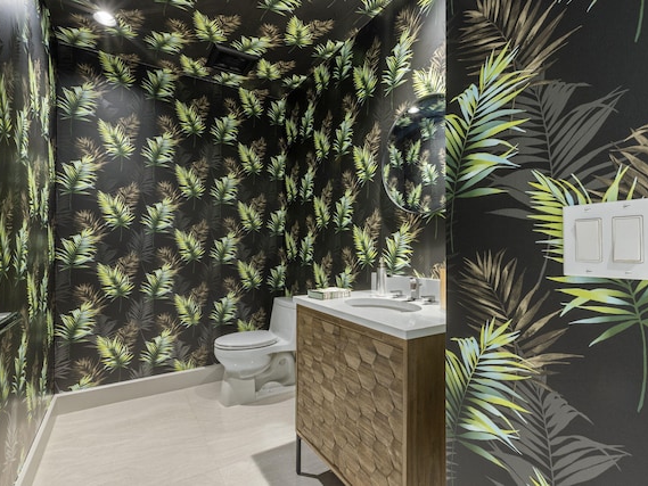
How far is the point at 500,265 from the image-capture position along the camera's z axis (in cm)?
67

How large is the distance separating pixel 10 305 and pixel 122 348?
1344mm

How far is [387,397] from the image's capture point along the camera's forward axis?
3.89ft

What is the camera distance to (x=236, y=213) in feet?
9.79

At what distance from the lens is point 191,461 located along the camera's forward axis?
1.83 metres

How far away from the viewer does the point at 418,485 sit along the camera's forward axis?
113 centimetres

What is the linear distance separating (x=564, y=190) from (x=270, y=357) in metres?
2.37

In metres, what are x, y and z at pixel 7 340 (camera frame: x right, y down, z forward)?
(-1.25, 0.39, 1.31)

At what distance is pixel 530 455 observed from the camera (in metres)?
0.63

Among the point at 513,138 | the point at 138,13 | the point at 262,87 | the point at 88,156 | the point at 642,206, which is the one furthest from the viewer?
the point at 262,87

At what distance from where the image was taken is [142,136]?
2.61m

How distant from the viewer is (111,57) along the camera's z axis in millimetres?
2479

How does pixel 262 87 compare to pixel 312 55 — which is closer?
pixel 312 55

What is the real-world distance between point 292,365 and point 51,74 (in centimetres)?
262

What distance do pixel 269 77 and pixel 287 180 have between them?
856mm

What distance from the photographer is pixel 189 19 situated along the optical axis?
212 cm

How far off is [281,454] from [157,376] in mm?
1327

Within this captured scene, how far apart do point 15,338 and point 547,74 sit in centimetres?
203

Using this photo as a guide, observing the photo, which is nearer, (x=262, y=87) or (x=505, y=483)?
(x=505, y=483)

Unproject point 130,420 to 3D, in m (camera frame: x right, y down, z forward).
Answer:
(-1.31, 1.20, 2.26)

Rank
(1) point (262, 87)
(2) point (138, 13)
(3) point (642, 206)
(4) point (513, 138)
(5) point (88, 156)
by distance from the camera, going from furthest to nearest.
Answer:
(1) point (262, 87) → (5) point (88, 156) → (2) point (138, 13) → (4) point (513, 138) → (3) point (642, 206)

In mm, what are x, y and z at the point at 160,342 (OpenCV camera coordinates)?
(-1313, 792, 2675)
